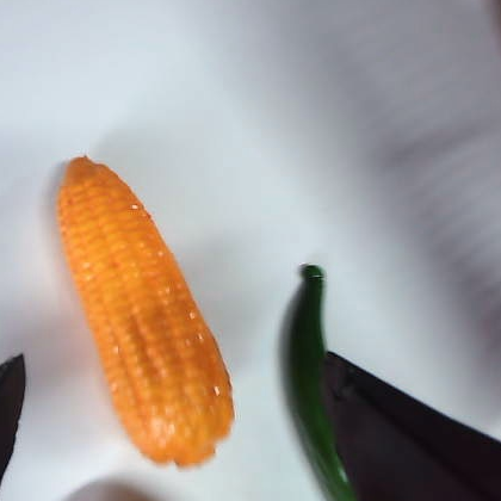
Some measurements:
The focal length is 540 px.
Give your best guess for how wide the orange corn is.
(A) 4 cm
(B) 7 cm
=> (A)
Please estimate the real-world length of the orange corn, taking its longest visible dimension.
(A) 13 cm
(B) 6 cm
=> (A)
